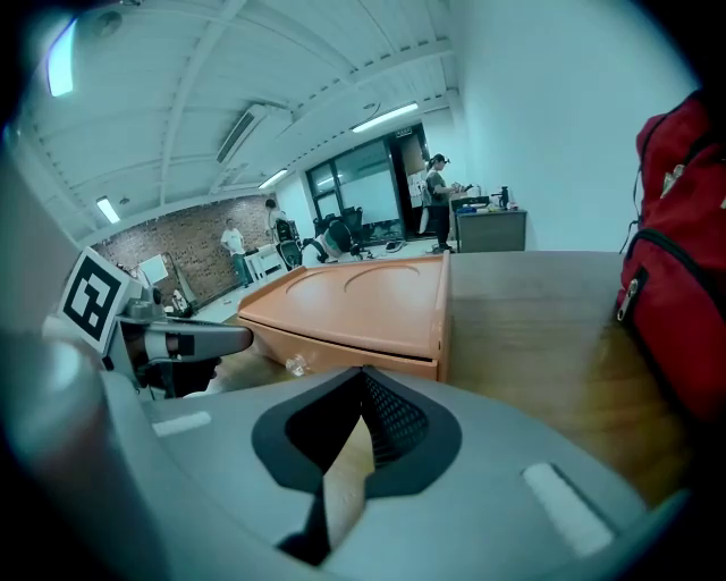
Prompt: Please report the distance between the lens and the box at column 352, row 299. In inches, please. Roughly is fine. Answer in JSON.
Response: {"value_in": 6}

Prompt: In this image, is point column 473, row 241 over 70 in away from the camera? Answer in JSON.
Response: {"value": false}

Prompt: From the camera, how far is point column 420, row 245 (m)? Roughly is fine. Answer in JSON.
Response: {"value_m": 3.26}

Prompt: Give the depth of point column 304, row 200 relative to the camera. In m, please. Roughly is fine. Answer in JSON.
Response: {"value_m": 4.48}

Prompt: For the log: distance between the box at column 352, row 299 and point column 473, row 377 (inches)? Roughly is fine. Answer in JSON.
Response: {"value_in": 5}

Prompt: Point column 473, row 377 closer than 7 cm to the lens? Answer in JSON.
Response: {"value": false}

